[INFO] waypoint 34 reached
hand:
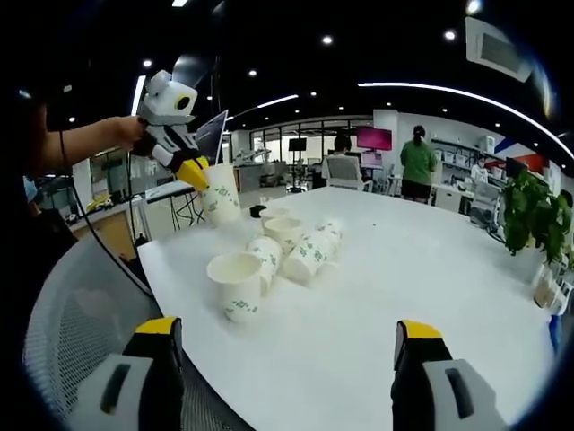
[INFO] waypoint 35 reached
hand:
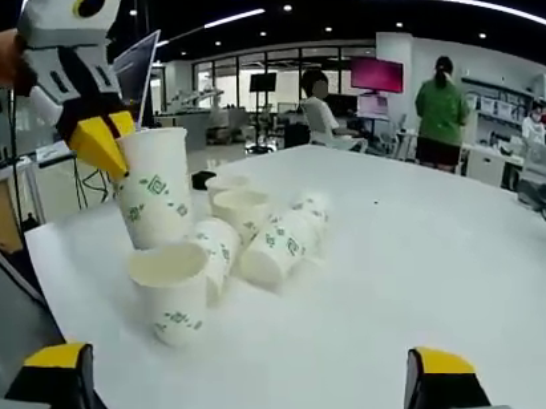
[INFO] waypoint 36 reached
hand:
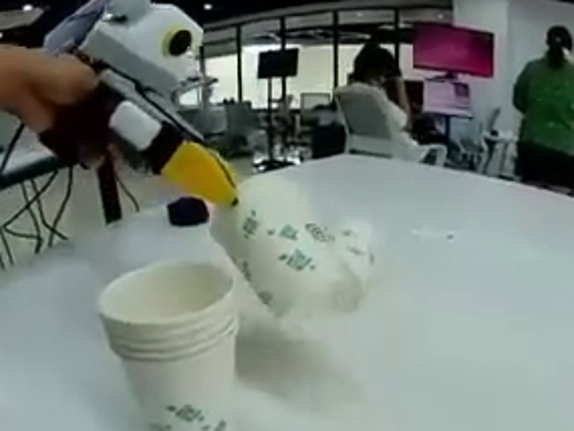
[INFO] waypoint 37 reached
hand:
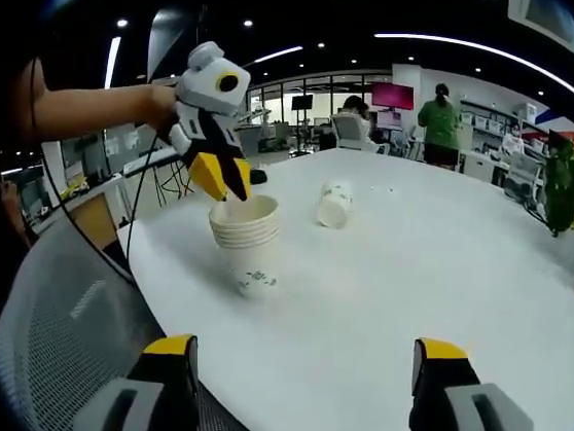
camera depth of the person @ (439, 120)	170.9 cm.
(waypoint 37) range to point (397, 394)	12.0 cm.
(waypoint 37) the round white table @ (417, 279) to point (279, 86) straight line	617.2 cm.
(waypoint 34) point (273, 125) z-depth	450.4 cm.
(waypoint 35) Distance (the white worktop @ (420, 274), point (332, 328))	14.4 cm.
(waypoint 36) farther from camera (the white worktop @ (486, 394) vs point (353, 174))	Point (353, 174).
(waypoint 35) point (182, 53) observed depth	436.5 cm.
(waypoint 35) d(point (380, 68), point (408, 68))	69.0 cm.
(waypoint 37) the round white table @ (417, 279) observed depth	24.8 cm.
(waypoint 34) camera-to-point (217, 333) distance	19.8 cm.
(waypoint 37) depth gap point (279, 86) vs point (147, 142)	68.1 cm.
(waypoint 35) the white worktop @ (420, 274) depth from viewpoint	30.2 cm.
